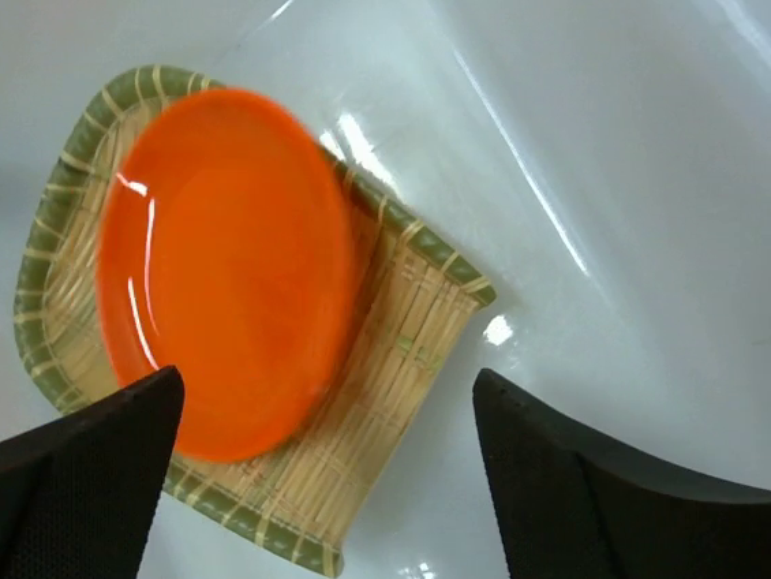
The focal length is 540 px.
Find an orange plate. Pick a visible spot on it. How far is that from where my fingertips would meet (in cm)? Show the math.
Where the fingertips would meet: at (326, 379), depth ≈ 14.9 cm
Orange plate: at (224, 272), depth ≈ 22.8 cm
Ahead = object depth − fingertip depth = 22.8 − 14.9 = 7.9 cm
Right of the fingertips ≈ -4.7 cm
Down from the fingertips ≈ -3.5 cm
Straight-line distance = √(ahead² + right² + down²) = √(7.9² + (-4.7)² + (-3.5)²) = 9.8 cm
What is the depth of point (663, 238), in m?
0.182
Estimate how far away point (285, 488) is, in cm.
21.3
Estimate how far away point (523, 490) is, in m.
0.107
